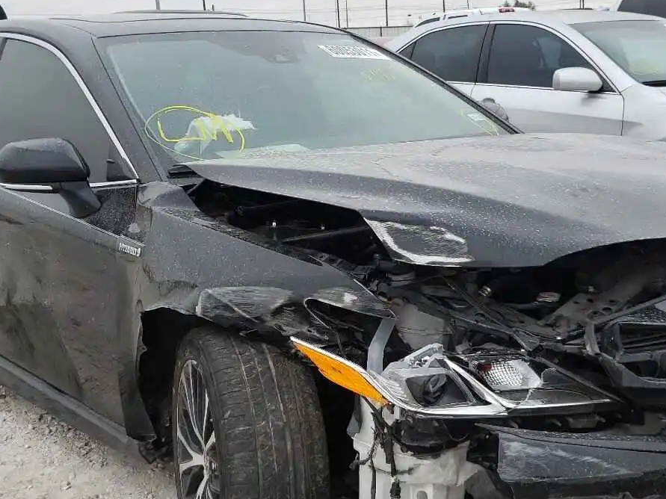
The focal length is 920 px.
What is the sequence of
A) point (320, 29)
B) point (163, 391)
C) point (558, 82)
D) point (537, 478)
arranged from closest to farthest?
point (537, 478) < point (163, 391) < point (320, 29) < point (558, 82)

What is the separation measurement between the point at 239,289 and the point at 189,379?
37 centimetres

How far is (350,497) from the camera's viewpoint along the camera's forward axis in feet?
8.34

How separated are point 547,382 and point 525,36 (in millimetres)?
5405

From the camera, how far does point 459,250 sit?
221cm

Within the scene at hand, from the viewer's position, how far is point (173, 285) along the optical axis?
2582mm

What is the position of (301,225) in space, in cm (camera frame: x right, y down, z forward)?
(-9, -7, 276)

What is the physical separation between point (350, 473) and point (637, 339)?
0.86 meters

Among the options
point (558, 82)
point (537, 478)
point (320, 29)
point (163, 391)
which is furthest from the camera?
point (558, 82)

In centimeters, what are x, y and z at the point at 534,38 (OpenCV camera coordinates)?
(150, -157, 698)

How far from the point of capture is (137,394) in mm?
2868

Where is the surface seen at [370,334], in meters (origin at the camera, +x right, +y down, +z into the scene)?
(0.09, 0.21, 2.30)

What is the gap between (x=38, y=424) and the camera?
393 centimetres

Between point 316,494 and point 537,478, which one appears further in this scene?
point 316,494

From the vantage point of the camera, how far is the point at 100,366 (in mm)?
3007

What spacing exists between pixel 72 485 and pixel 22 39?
1.71 meters

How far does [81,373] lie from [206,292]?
35.1 inches

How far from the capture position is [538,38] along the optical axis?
6.93 metres

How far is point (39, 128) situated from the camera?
11.1ft

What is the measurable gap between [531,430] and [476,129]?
74.2 inches

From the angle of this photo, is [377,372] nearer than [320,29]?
Yes

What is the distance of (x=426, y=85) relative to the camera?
395 cm

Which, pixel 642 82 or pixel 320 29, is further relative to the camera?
pixel 642 82
